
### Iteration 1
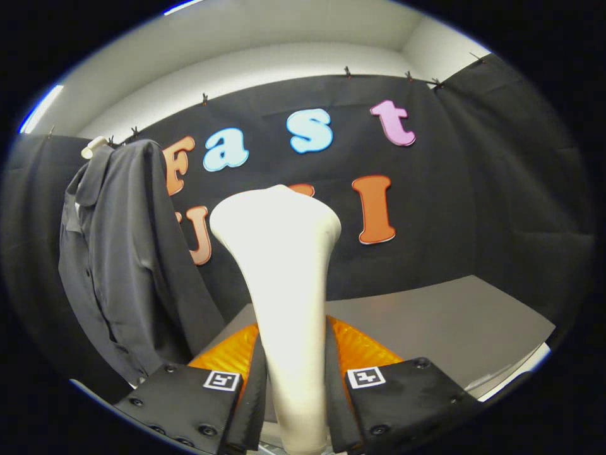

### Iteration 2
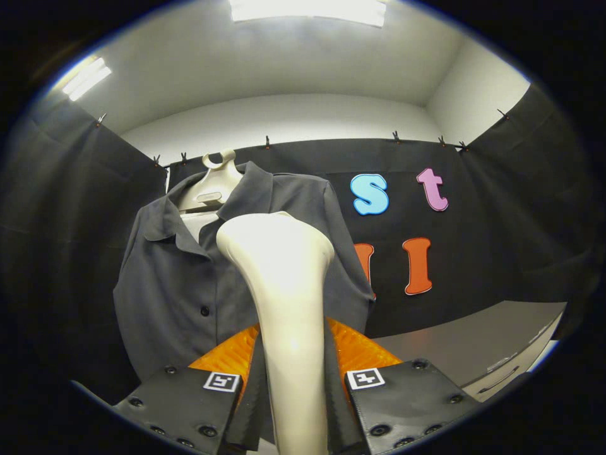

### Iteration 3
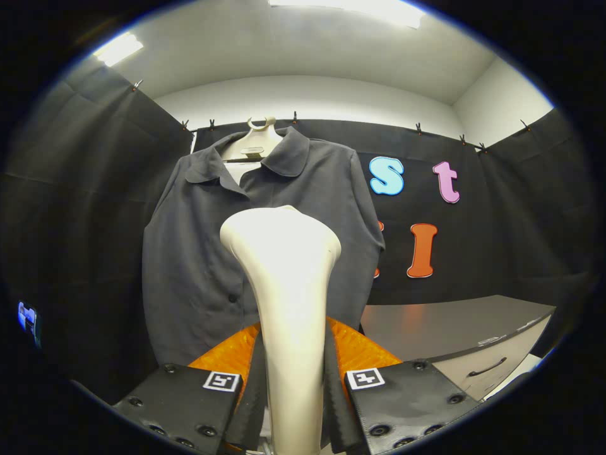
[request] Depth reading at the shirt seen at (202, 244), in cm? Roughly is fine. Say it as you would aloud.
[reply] thirty-four centimetres
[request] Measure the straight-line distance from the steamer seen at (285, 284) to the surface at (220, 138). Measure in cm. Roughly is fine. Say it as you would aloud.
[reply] one hundred forty-four centimetres
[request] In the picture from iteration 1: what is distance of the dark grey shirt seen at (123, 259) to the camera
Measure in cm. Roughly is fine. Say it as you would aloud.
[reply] twenty-two centimetres
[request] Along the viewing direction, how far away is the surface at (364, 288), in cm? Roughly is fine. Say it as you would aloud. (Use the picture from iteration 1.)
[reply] ninety-three centimetres
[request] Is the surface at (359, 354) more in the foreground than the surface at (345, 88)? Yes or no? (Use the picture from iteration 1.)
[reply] yes
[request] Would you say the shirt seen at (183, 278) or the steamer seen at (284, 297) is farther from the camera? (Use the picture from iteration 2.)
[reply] the shirt
